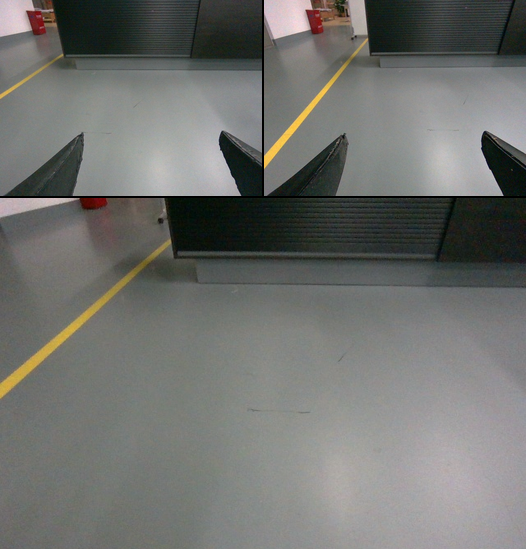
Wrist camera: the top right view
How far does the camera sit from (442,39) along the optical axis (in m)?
1.694

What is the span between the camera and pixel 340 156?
0.292 ft

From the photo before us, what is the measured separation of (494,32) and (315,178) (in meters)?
2.005

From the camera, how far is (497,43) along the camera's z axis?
169.6cm

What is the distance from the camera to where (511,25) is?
62.86 inches

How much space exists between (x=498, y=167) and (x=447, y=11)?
5.866 feet

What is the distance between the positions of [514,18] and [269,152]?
7.194 ft

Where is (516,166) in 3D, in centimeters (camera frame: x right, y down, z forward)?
(5.2, 2.9, 7.2)

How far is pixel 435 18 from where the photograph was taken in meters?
1.597

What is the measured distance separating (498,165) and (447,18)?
1.788 m

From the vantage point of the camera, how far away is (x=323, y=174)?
0.242 ft

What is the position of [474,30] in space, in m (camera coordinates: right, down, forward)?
(0.761, -0.719, 1.640)

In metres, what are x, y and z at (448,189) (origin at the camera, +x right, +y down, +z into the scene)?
(0.206, 0.360, 0.666)

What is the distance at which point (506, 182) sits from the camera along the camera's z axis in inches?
3.09

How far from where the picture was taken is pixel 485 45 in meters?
1.708

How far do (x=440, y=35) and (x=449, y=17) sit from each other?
0.175 meters

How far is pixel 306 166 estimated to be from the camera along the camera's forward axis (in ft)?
0.244
